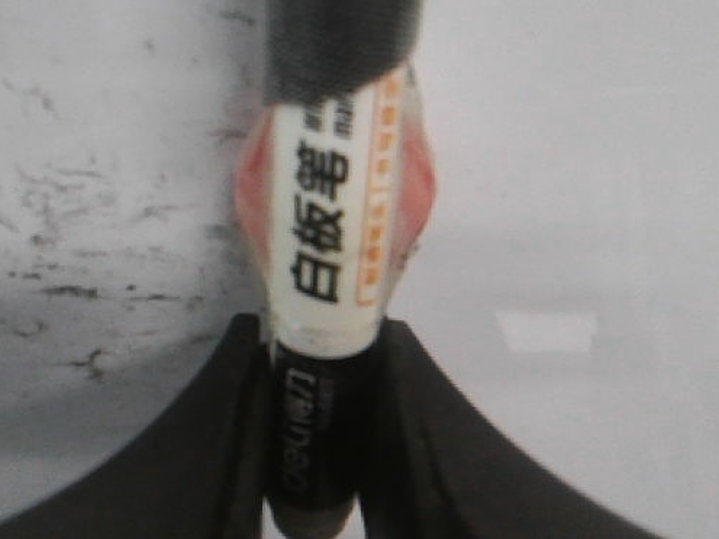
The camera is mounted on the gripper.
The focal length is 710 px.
[request] In the actual world, point [384, 265] is how far from point [554, 486]?
(A) 0.6 in
(B) 1.3 in
[reply] B
[request] distance camera point [384, 265]
(A) 0.7 in
(B) 3.8 in
(C) 1.3 in
(D) 2.2 in
[reply] B
[request] Depth to point [686, 216], please.
(A) 2.6 in
(B) 4.8 in
(C) 1.4 in
[reply] B
[request] what is distance between point [180, 299] and point [248, 494]
(A) 1.1 in
(B) 1.8 in
(C) 0.6 in
(D) 3.2 in
[reply] B
[request] At what distance from the camera does point [396, 293] appear?
(A) 10.8 in
(B) 5.0 in
(C) 2.3 in
[reply] B
[request] How long would a straight line from point [686, 216] to point [396, 293] be?
(A) 2.0 in
(B) 1.0 in
(C) 1.4 in
[reply] A
[request] what depth is point [554, 486] at
(A) 1.7 in
(B) 5.6 in
(C) 3.1 in
[reply] C
[request] Point [248, 494] or point [206, 213], which one's closer?
(A) point [248, 494]
(B) point [206, 213]
[reply] A
